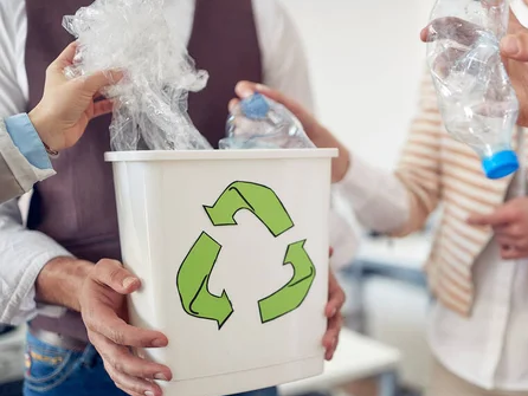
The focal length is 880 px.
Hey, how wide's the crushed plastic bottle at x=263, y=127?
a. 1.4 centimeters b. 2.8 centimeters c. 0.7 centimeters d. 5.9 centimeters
d
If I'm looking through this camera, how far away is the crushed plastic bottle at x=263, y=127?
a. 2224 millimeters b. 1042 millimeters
b
